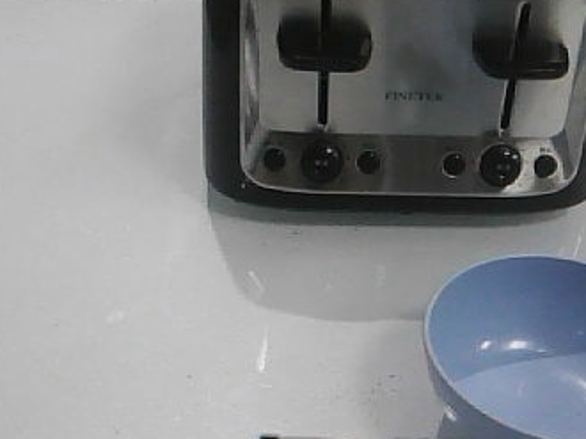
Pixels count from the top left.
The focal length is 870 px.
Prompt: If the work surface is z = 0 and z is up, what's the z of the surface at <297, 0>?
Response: Its height is 14.9 cm.

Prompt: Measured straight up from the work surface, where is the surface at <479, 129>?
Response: It's 7.0 cm up.

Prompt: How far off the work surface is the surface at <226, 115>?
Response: Its height is 7.4 cm.

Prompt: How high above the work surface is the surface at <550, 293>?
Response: It's 4.0 cm up.

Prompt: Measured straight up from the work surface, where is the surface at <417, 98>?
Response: It's 9.0 cm up.

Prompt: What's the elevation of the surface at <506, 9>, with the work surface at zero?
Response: Its height is 14.9 cm.

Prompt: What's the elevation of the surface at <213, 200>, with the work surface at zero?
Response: Its height is 0.0 cm.

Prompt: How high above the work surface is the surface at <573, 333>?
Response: Its height is 2.2 cm.

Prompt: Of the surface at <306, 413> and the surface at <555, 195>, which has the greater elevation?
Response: It's the surface at <555, 195>.

